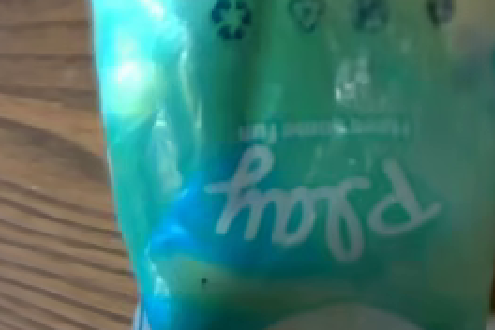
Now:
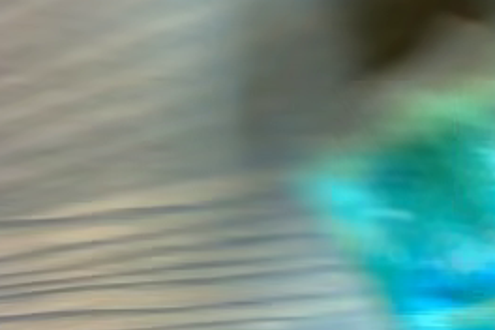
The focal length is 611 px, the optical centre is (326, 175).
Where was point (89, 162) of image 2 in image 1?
out of view
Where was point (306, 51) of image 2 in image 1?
out of view
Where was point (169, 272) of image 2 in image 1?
out of view
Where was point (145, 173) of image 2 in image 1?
out of view
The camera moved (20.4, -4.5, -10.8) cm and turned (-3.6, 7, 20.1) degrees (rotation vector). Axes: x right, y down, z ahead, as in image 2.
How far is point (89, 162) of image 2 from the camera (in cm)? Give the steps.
In image 1: out of view, so can't triangulate
Estimated depth ~ 18.2 cm
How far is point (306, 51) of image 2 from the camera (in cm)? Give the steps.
In image 1: out of view, so can't triangulate
Estimated depth ~ 16.1 cm
